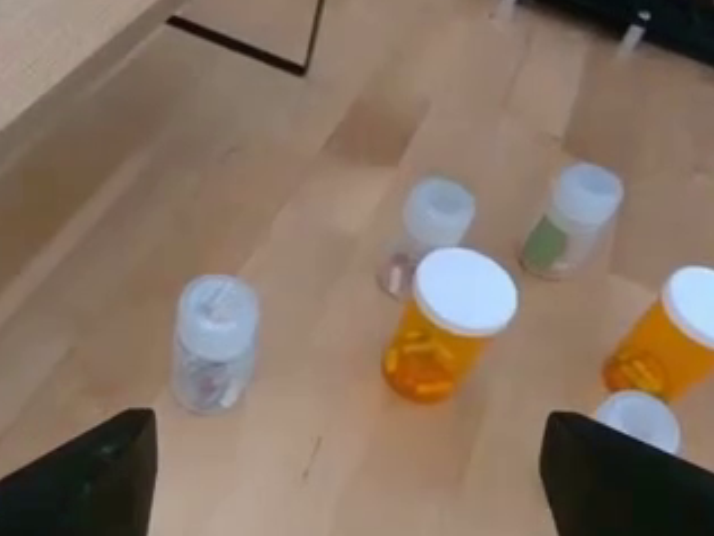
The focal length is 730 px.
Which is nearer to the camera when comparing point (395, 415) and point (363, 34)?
point (395, 415)

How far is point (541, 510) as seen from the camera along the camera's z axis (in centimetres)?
34.0

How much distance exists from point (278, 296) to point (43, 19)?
184 mm

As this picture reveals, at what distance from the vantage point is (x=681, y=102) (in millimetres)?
637

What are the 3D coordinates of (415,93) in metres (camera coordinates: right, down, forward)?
(0.040, -0.124, 0.544)

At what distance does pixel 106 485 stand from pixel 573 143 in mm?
516

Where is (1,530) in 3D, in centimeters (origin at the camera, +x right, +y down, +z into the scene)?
(-3.4, 2.5, 6.5)

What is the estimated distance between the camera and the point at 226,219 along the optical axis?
410 mm

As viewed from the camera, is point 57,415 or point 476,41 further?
point 476,41

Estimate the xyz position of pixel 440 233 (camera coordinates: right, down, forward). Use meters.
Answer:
(0.039, -0.016, 0.366)

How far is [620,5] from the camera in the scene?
66.3cm

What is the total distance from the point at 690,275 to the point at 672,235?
0.496 ft

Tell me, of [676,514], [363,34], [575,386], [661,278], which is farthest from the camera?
[363,34]

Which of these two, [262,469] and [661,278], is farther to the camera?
[661,278]

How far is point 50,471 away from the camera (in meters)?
0.080

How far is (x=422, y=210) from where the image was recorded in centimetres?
36.6

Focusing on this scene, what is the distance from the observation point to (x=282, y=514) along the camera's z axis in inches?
11.97

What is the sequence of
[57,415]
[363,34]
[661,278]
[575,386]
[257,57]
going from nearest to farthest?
[57,415] < [575,386] < [661,278] < [257,57] < [363,34]

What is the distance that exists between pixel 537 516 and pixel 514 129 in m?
0.297

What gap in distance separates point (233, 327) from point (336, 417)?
82 mm

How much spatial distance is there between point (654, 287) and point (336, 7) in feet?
1.059

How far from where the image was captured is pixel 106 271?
0.363 meters

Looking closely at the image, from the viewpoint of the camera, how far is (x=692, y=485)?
8.0cm
